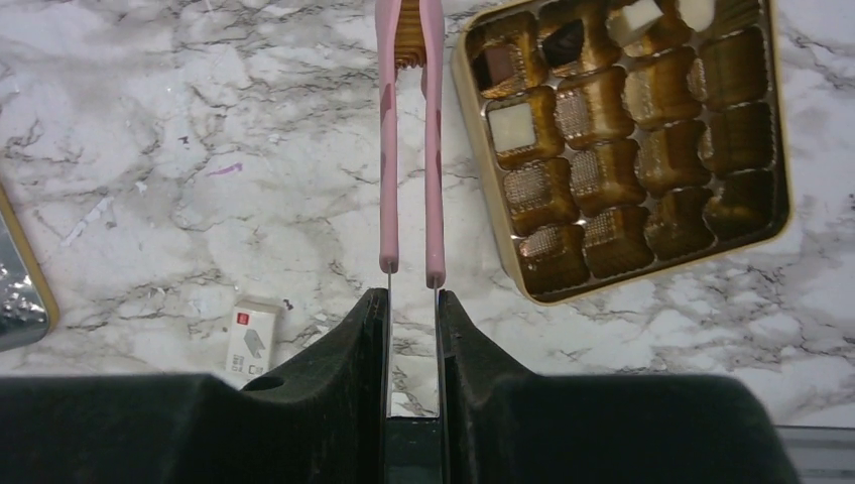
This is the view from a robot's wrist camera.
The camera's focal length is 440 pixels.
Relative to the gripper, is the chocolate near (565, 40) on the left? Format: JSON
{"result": false}

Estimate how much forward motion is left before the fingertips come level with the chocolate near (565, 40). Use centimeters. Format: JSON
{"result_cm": 18.9}

